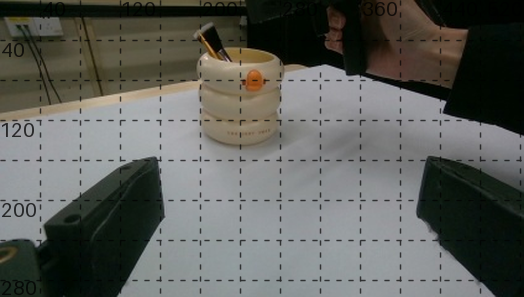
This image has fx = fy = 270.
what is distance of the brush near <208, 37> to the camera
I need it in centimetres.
30.5 cm.
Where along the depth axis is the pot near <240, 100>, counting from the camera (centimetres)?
29.4 cm.
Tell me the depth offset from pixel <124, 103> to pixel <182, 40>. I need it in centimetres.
115.1 cm.
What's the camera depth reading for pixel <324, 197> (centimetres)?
25.8 cm.
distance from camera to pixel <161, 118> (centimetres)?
37.5 cm.
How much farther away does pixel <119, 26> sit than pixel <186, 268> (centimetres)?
114.5 cm.
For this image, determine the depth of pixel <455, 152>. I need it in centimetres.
35.3 cm.
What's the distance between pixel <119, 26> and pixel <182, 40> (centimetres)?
33.9 cm.
